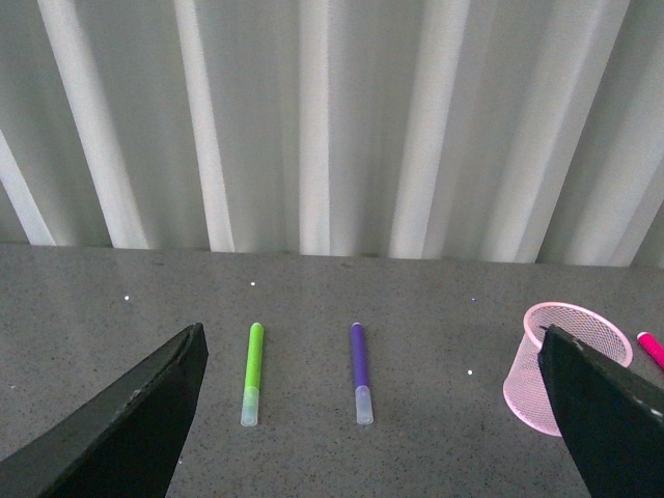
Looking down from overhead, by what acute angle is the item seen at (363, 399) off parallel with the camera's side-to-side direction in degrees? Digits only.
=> 89
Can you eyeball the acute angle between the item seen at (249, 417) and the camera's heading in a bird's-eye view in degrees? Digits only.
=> 6
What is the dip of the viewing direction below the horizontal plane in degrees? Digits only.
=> 30
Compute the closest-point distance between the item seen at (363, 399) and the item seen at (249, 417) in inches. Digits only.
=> 4
